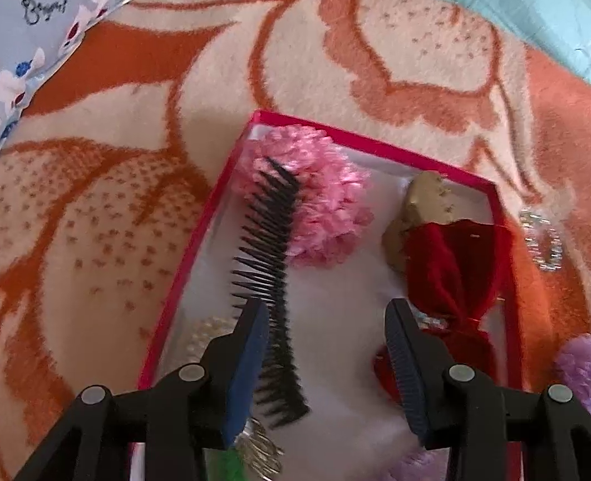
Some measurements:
Can you estimate how far the orange-and-cream blanket at [398, 38] is from point [292, 61]?
[a] 20 mm [b] 147 mm [c] 39 mm [d] 75 mm

[b] 147 mm

Can you see whether the shallow red-rimmed box at [217, 195] or point [402, 141] is farther from the camera?
[a] the shallow red-rimmed box at [217, 195] [b] point [402, 141]

[b] point [402, 141]

Which object lies further away from the lens, the pink ruffled hair flower at [311, 199] or point [79, 121]?
[a] point [79, 121] [b] the pink ruffled hair flower at [311, 199]

[a] point [79, 121]

